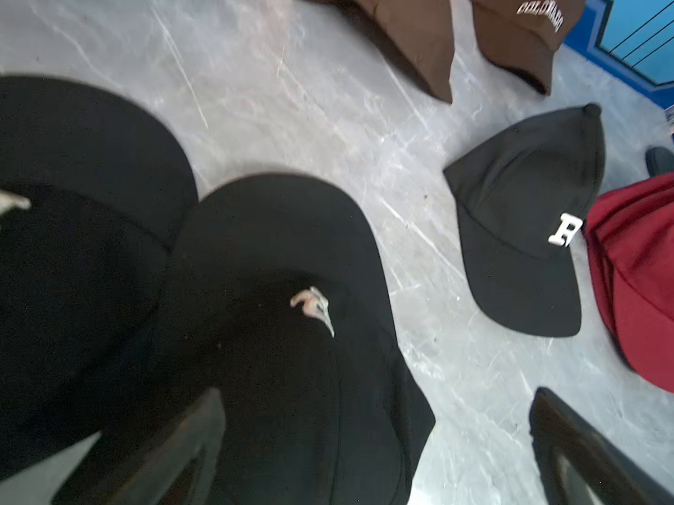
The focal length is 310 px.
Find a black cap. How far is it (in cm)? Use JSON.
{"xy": [525, 183], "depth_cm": 33.0}
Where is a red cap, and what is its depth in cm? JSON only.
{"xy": [672, 241], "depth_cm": 35.8}
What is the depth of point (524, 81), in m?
0.499
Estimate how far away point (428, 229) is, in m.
0.331
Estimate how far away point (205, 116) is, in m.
0.270
